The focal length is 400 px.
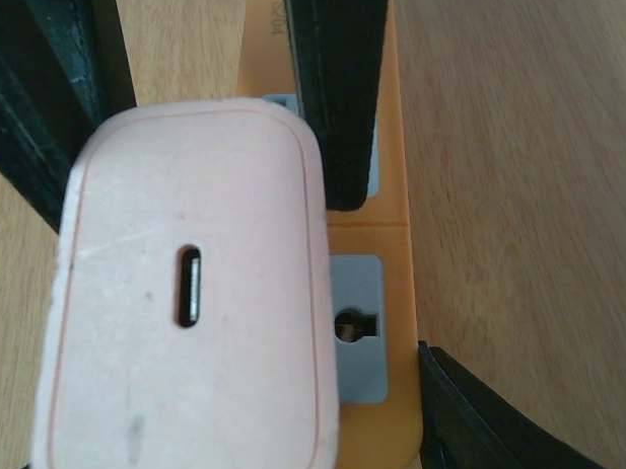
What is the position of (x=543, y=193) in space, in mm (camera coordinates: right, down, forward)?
(77, -14, 134)

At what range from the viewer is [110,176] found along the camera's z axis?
0.042 meters

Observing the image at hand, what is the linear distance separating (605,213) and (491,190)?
0.119 ft

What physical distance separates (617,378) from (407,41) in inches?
5.41

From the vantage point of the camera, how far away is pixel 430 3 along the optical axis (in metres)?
0.168

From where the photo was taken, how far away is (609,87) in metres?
0.147

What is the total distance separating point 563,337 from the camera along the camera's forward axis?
0.117 meters

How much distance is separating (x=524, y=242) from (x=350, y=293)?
0.073 meters

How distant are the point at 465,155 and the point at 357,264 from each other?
0.076 metres

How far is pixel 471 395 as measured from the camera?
66mm

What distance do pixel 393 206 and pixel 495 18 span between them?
0.121m

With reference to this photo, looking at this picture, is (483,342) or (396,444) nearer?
(396,444)

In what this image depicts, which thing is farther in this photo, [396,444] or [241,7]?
[241,7]

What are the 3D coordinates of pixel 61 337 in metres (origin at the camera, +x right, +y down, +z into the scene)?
(-0.024, 0.010, 0.037)

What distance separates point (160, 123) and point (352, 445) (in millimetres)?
67

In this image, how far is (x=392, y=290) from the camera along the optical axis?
0.290 ft

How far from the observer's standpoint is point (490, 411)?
0.061m

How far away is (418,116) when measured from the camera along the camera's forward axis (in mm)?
148

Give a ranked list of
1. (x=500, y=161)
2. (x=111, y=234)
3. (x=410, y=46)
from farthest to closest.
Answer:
(x=410, y=46)
(x=500, y=161)
(x=111, y=234)

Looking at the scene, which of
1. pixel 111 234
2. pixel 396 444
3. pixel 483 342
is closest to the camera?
pixel 111 234

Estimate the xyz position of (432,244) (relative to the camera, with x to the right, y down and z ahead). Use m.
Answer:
(0.039, 0.003, 0.130)

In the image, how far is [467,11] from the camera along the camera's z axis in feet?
0.542

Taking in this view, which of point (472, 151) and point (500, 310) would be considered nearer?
point (500, 310)
